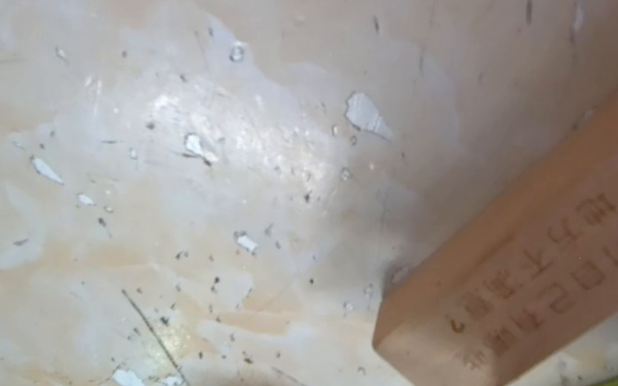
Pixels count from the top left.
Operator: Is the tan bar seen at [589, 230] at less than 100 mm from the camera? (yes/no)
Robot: Yes
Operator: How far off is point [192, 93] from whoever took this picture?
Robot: 106 mm
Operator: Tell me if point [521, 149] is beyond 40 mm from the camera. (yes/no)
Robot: Yes
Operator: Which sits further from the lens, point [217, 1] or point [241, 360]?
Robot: Point [241, 360]
